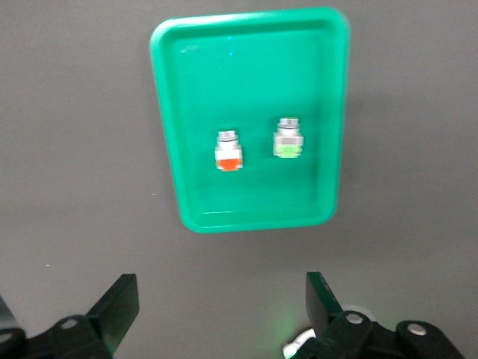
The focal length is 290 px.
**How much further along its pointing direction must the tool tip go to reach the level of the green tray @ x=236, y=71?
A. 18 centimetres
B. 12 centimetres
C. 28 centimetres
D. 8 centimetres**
C. 28 centimetres

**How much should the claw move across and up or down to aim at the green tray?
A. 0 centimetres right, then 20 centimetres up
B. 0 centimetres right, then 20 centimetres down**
A. 0 centimetres right, then 20 centimetres up

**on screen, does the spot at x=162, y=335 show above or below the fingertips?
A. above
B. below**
B. below

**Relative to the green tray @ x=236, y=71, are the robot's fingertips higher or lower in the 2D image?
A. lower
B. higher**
A. lower

